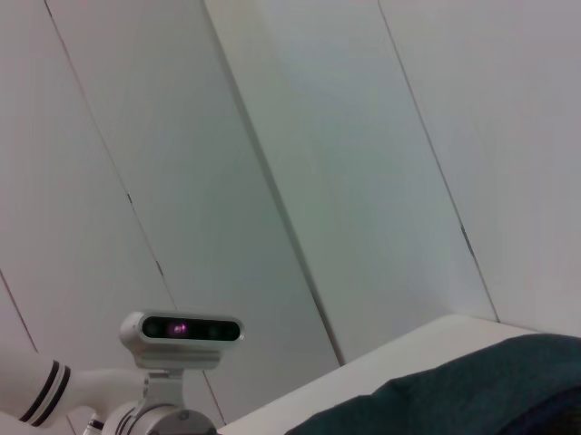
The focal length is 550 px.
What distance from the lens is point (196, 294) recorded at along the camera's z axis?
1477mm

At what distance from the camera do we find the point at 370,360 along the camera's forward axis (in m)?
0.837

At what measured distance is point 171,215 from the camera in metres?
1.448

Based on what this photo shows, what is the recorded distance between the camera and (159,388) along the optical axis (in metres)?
0.457

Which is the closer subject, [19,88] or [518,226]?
[518,226]

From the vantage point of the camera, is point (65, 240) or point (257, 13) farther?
point (65, 240)

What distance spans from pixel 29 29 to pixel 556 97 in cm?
125.2

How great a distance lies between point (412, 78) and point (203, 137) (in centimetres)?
83.5

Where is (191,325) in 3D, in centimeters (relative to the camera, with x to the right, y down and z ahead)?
(-8.7, 8.8, 45.5)

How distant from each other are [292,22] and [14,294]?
1.000 meters

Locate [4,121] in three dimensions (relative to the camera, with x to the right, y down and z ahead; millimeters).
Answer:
(-715, -240, 1357)

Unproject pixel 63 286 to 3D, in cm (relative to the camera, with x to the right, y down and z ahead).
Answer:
(-59.8, 17.2, 141.8)

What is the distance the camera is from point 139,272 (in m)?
1.448

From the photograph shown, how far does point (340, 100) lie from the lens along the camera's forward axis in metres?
0.889

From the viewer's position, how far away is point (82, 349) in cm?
143.8

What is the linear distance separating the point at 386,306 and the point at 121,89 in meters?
0.853

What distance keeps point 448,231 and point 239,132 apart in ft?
2.639

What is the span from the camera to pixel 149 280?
1.454 metres

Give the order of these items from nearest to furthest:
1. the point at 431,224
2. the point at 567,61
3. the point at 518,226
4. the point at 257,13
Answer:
the point at 567,61, the point at 518,226, the point at 431,224, the point at 257,13

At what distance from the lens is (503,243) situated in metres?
0.688

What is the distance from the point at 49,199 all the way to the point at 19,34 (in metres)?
0.403

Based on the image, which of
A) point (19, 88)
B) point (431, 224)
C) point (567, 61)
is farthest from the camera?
point (19, 88)

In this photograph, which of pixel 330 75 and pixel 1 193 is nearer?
pixel 330 75
